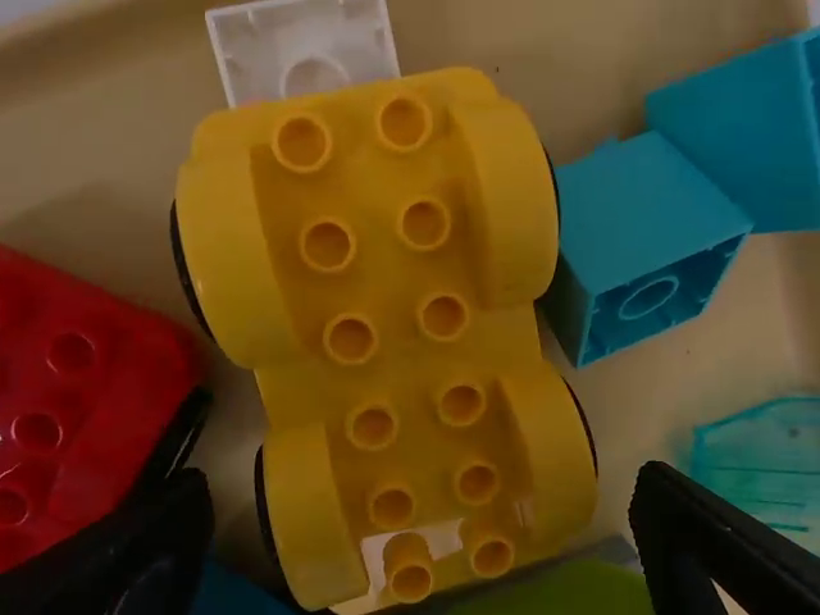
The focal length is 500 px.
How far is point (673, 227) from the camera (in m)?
0.090
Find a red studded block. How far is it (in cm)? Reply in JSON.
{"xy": [77, 397], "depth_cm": 9.0}
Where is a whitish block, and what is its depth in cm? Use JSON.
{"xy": [301, 50], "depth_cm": 9.2}
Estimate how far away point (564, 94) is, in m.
0.109
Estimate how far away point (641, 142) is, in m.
0.101
